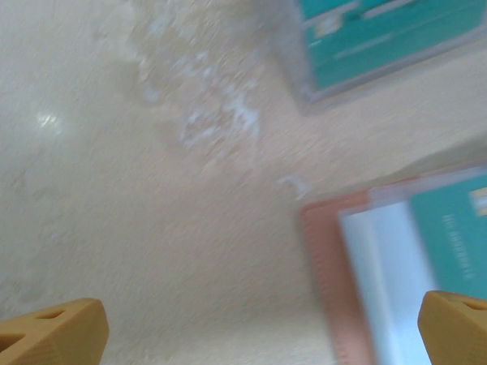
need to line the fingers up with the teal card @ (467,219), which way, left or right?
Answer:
right
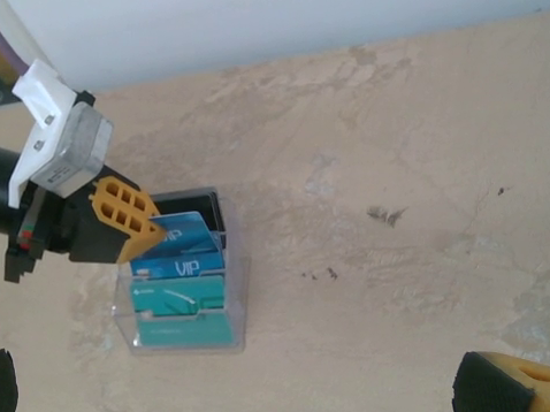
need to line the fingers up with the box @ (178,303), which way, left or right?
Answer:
left
